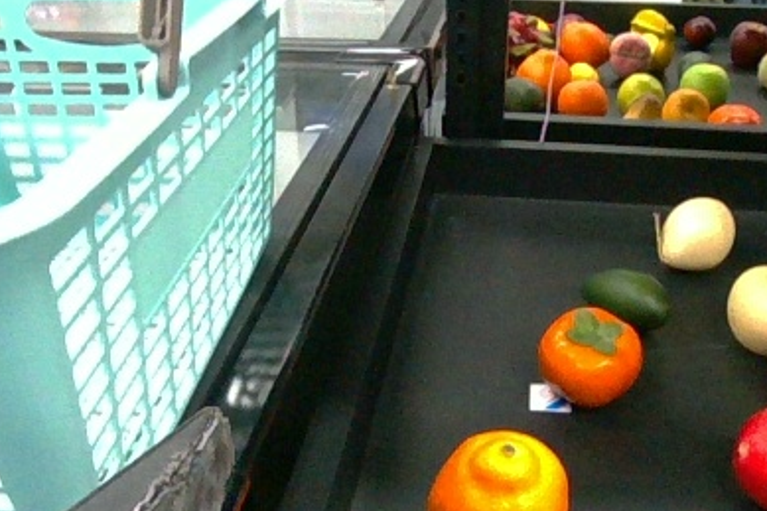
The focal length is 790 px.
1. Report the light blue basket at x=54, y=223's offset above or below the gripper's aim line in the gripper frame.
Go 3.6cm down.
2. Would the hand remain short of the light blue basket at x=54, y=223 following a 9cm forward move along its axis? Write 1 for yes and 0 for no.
1
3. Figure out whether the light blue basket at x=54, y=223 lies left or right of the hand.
Left, that's it.
